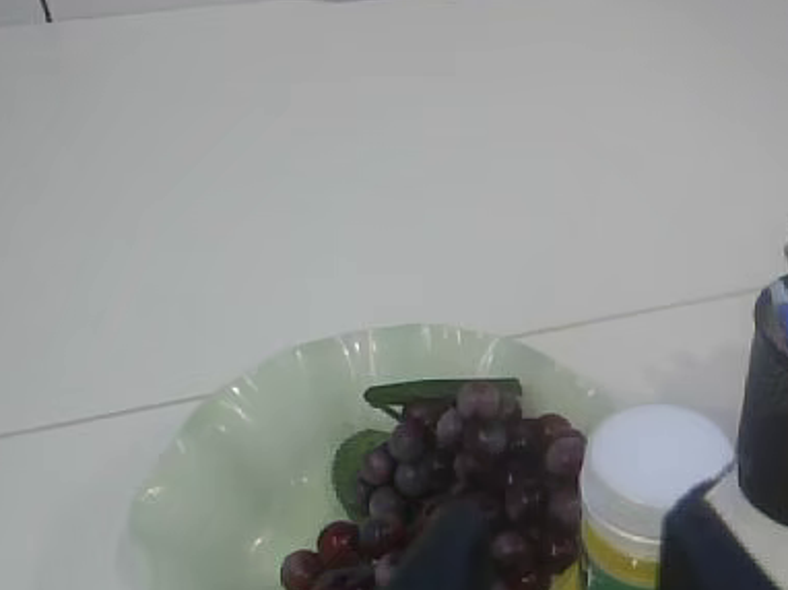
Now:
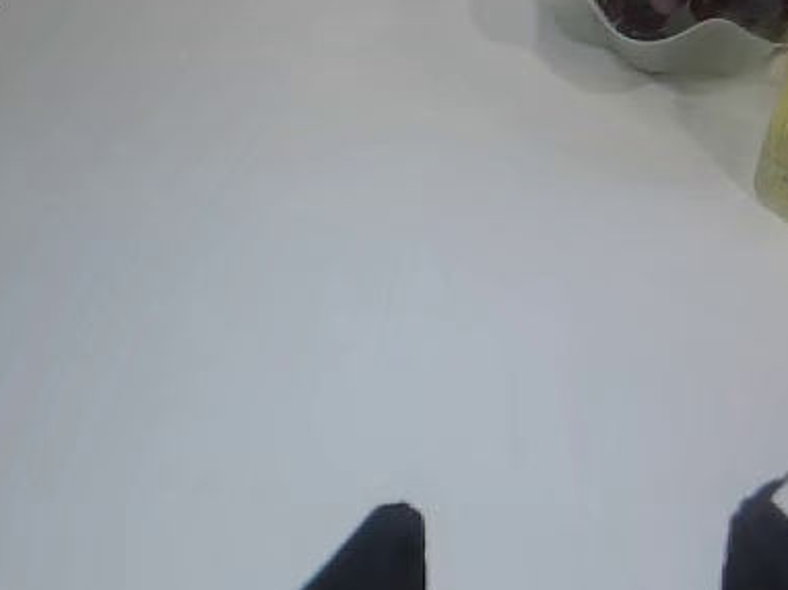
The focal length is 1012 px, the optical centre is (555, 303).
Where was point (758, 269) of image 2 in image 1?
out of view
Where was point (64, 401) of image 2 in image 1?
out of view
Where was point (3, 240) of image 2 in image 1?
out of view
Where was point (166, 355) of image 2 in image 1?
out of view
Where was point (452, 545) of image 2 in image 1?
out of view
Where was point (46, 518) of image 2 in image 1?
out of view
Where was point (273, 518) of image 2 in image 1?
out of view
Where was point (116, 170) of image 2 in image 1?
out of view
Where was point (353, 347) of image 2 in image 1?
out of view
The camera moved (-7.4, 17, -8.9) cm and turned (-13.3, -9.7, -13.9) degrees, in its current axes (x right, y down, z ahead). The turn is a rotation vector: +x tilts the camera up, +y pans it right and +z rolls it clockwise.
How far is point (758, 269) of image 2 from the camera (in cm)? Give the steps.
In image 1: out of view, so can't triangulate
Depth by eye ≈ 46.7 cm
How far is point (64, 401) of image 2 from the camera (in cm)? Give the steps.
In image 1: out of view, so can't triangulate
Depth by eye ≈ 40.7 cm
